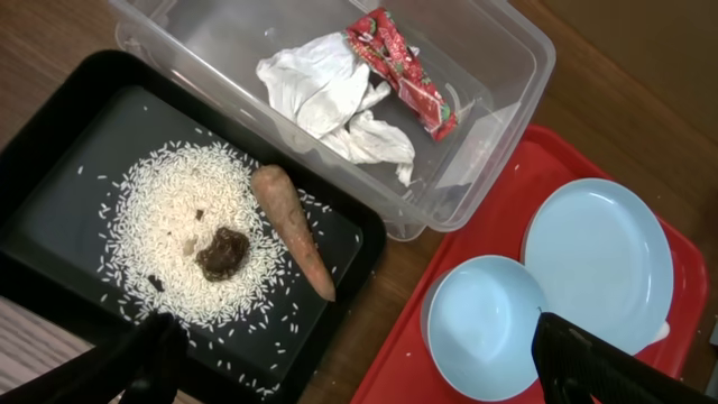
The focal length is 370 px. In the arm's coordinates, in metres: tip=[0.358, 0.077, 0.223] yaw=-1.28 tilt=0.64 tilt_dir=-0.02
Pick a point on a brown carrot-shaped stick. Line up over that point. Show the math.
Brown carrot-shaped stick: at (293, 229)
Going straight down, the gripper lands at: (299, 280)
Gap right in the image: about -0.008 m
Gap up in the image: about 0.042 m
Image right, in the arm's axes = (cos(yaw), sin(yaw)) = (cos(-1.28), sin(-1.28)) = (0.287, -0.958)
Image up, in the arm's axes = (-sin(yaw), cos(yaw)) = (0.958, 0.287)
Move = gap right * image right + gap up * image up = -0.008 * (0.287, -0.958) + 0.042 * (0.958, 0.287) = (0.038, 0.020) m
New position = tip + move = (0.358, 0.077) + (0.038, 0.020) = (0.396, 0.097) m
Length of the move = sqrt(0.038^2 + 0.020^2) = 0.043 m
Already lined up (within 0.02 m)? 0.043 >= 0.02, so no
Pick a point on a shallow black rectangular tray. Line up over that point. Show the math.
Shallow black rectangular tray: at (49, 225)
Going straight down, the gripper lands at: (299, 280)
Gap right in the image: about -0.194 m
Gap up in the image: about 0.042 m
Image right, in the arm's axes = (cos(yaw), sin(yaw)) = (cos(-1.28), sin(-1.28)) = (0.287, -0.958)
Image up, in the arm's axes = (-sin(yaw), cos(yaw)) = (0.958, 0.287)
Move = gap right * image right + gap up * image up = -0.194 * (0.287, -0.958) + 0.042 * (0.958, 0.287) = (-0.015, 0.198) m
New position = tip + move = (0.358, 0.077) + (-0.015, 0.198) = (0.343, 0.275) m
Length of the move = sqrt((-0.015)^2 + 0.198^2) = 0.199 m
Already lined up (within 0.02 m)? 0.199 >= 0.02, so no
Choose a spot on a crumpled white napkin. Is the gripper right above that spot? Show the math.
Crumpled white napkin: at (325, 101)
Going straight down, the gripper lands at: (299, 280)
Gap right in the image: about 0.017 m
Gap up in the image: about 0.158 m
Image right, in the arm's axes = (cos(yaw), sin(yaw)) = (cos(-1.28), sin(-1.28)) = (0.287, -0.958)
Image up, in the arm's axes = (-sin(yaw), cos(yaw)) = (0.958, 0.287)
Move = gap right * image right + gap up * image up = 0.017 * (0.287, -0.958) + 0.158 * (0.958, 0.287) = (0.156, 0.029) m
New position = tip + move = (0.358, 0.077) + (0.156, 0.029) = (0.514, 0.106) m
Length of the move = sqrt(0.156^2 + 0.029^2) = 0.159 m
Lined up (within 0.02 m)? 0.159 >= 0.02, so no
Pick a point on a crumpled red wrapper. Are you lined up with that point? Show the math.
Crumpled red wrapper: at (407, 69)
Going straight down, the gripper lands at: (299, 280)
Gap right in the image: about 0.091 m
Gap up in the image: about 0.194 m
Image right, in the arm's axes = (cos(yaw), sin(yaw)) = (cos(-1.28), sin(-1.28)) = (0.287, -0.958)
Image up, in the arm's axes = (-sin(yaw), cos(yaw)) = (0.958, 0.287)
Move = gap right * image right + gap up * image up = 0.091 * (0.287, -0.958) + 0.194 * (0.958, 0.287) = (0.212, -0.031) m
New position = tip + move = (0.358, 0.077) + (0.212, -0.031) = (0.570, 0.046) m
Length of the move = sqrt(0.212^2 + (-0.031)^2) = 0.214 m
Lined up (within 0.02 m)? 0.214 >= 0.02, so no
